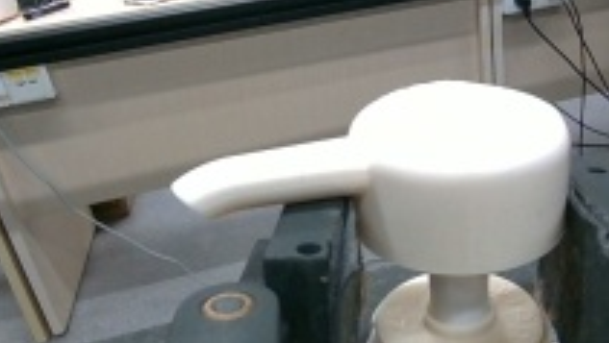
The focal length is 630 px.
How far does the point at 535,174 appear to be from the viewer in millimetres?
76

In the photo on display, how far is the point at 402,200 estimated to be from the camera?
0.080 m

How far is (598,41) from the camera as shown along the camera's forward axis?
156.5cm

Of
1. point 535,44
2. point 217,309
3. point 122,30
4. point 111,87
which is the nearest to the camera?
point 217,309

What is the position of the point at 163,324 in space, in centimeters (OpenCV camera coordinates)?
(-33.4, 37.1, 159.6)

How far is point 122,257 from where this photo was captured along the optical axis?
1921mm

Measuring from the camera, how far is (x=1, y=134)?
1.393m

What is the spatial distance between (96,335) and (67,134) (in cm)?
51.1

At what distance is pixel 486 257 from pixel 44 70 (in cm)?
138.8

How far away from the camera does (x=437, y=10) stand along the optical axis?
144.9cm

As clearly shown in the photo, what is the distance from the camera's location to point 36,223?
5.169ft

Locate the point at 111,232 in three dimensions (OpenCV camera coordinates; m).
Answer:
(-0.588, 0.188, 2.063)

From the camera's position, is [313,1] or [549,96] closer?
[313,1]

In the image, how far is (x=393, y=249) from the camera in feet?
0.275

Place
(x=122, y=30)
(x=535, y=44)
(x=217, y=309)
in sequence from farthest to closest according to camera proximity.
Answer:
1. (x=535, y=44)
2. (x=122, y=30)
3. (x=217, y=309)

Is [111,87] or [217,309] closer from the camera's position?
[217,309]

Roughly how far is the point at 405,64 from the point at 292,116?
0.977ft

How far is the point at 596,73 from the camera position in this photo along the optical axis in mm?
1576

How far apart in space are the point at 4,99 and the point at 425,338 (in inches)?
55.43

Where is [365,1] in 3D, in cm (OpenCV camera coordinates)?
(9.4, -25.6, 93.5)

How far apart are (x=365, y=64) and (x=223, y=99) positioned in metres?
0.335

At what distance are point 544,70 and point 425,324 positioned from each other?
5.329 feet
